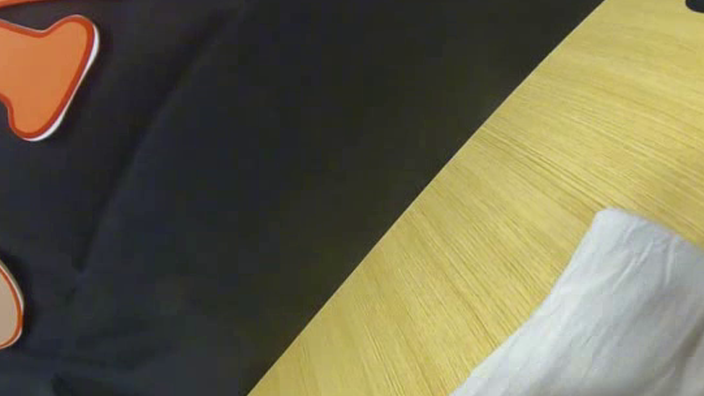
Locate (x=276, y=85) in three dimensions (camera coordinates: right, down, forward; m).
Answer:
(-0.074, -0.131, 0.412)

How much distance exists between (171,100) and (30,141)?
15.8 centimetres

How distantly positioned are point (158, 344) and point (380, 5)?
0.58 meters

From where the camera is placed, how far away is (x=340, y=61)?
0.42 meters

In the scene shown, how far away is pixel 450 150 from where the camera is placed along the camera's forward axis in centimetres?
50.5

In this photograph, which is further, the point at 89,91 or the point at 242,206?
the point at 242,206

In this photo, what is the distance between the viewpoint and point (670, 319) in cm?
20.0

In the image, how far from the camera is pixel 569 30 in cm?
44.6

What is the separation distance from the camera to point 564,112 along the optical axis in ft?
1.28

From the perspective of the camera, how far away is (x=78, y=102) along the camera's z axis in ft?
1.14

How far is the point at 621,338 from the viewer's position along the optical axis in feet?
0.73

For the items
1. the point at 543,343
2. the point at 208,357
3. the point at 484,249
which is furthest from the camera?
the point at 208,357

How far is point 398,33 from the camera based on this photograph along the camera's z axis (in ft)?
1.35

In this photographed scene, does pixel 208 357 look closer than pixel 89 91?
No

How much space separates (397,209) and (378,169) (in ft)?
0.23

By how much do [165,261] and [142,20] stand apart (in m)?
0.32

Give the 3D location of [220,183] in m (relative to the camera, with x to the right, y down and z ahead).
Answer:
(-0.142, -0.024, 0.456)

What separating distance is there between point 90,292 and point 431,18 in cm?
54.1

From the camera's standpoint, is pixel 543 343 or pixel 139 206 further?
pixel 139 206

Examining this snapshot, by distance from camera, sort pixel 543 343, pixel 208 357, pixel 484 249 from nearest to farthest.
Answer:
1. pixel 543 343
2. pixel 484 249
3. pixel 208 357

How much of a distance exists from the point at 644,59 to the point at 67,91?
1.784ft

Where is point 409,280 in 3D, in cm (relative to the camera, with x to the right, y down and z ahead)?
(6.2, 9.8, 44.7)

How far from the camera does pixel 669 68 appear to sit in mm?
306
